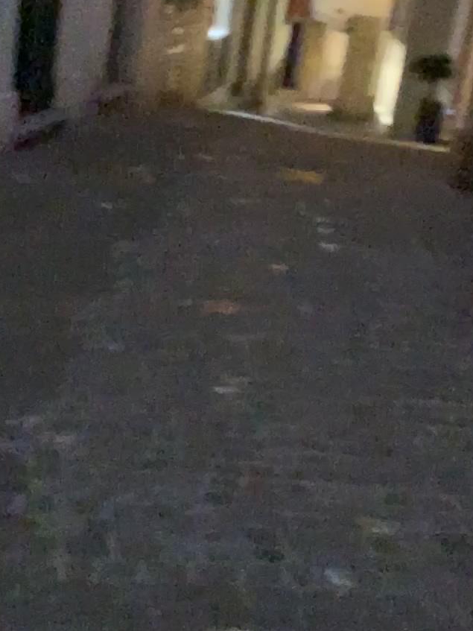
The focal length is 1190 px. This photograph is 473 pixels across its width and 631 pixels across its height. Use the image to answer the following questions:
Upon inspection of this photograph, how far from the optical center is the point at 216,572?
109 inches

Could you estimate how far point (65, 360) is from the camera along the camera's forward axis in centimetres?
396

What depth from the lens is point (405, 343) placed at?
15.5ft

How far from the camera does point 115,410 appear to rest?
3.61m

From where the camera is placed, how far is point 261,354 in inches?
171

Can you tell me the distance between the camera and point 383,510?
128 inches

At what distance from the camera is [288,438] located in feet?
11.9
